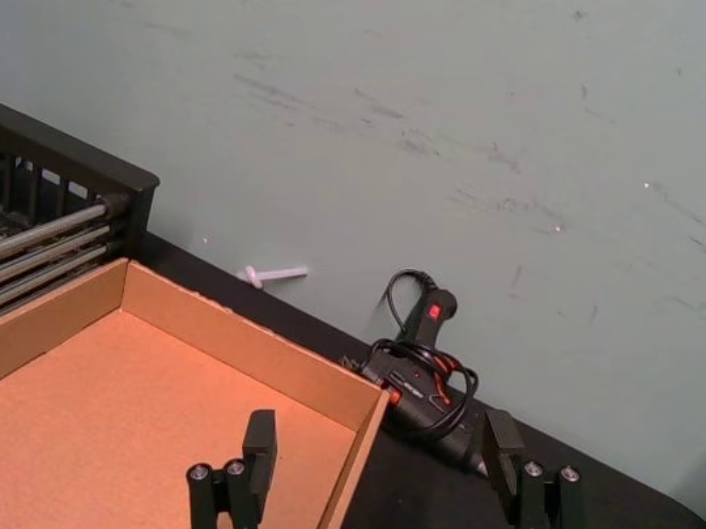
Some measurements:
what depth is the point at (327, 506) at
Round it.
Around 29 cm.
Of the point at (143, 384) and the point at (181, 101), which lies nearer to the camera?
The point at (143, 384).
Need to know if the point at (28, 28) is further from the camera than the point at (119, 332).
Yes.
